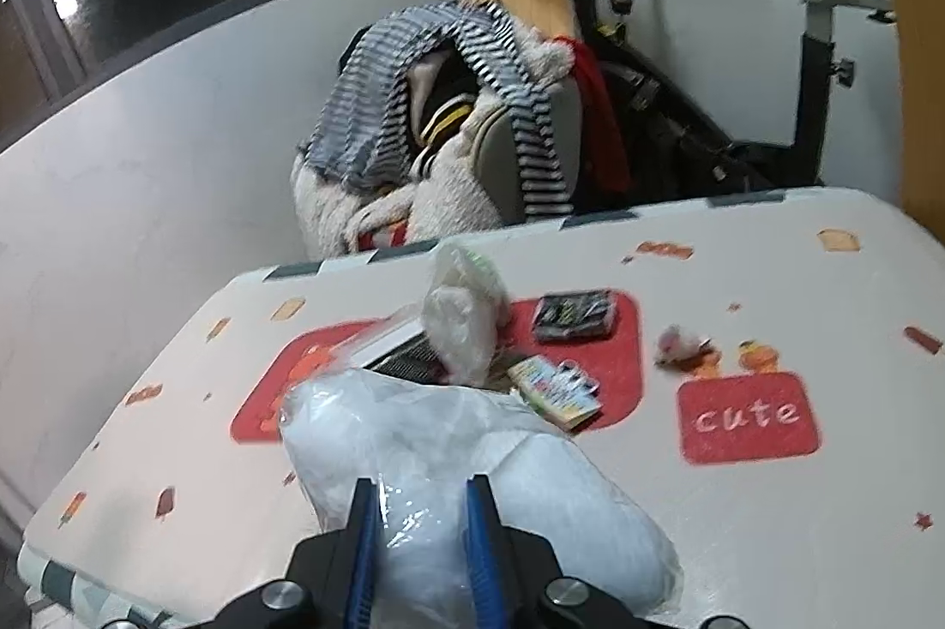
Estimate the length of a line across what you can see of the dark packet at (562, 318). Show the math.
Physical span ~ 7.2 cm
Edge pixels: (532, 321), (617, 313)
Apparent span = sqrt((617 - 532)**2 + (321 - 313)**2) = 85 px
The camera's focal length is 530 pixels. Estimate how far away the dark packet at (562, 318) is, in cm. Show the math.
Distance = focal length * physical span / apparent span = 530 * 7.2 / 85 = 44.9 cm
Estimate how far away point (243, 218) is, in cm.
121.4
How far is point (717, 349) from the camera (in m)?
0.352
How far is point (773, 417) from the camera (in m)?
0.284
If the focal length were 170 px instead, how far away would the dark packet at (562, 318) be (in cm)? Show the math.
Distance = focal length * physical span / apparent span = 170 * 7.2 / 85 = 14.4 cm
